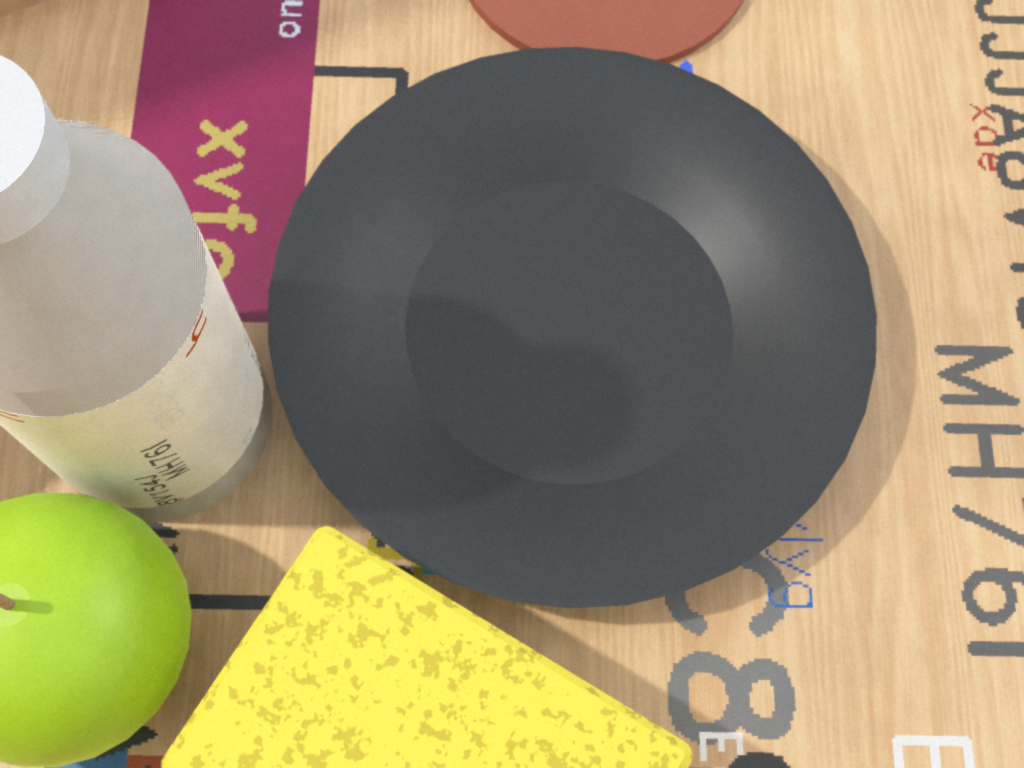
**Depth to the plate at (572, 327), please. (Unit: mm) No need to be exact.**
339 mm.

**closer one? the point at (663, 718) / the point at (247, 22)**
The point at (663, 718).

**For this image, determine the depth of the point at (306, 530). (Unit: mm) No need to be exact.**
322 mm.

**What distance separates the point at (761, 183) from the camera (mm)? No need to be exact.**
344 mm.

